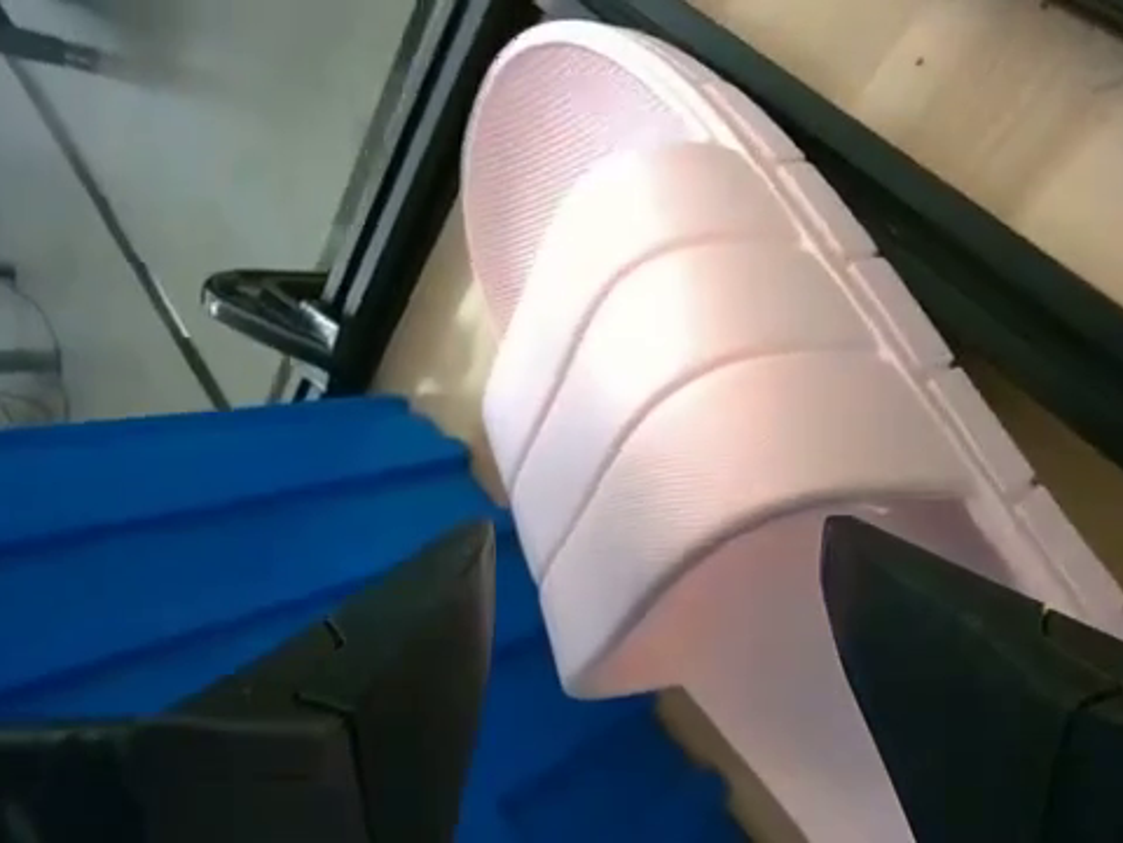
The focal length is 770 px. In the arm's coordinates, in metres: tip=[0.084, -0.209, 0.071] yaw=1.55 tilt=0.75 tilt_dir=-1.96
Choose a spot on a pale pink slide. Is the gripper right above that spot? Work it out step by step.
Pale pink slide: pixel (677, 446)
Where the gripper would land: (698, 539)
Gap right in the image ≈ -0.006 m
Gap up in the image ≈ 0.013 m
Image right, in the arm's axes = (cos(yaw), sin(yaw)) = (cos(1.55), sin(1.55)) = (0.021, 1.000)
Image up, in the arm's axes = (-sin(yaw), cos(yaw)) = (-1.000, 0.021)
Move = gap right * image right + gap up * image up = -0.006 * (0.021, 1.000) + 0.013 * (-1.000, 0.021) = (-0.013, -0.006) m
Goal = tip + move = (0.084, -0.209) + (-0.013, -0.006) = (0.071, -0.215) m
Length of the move = sqrt((-0.013)^2 + (-0.006)^2) = 0.014 m
Lined up (within 0.02 m)? 0.014 < 0.02, so yes
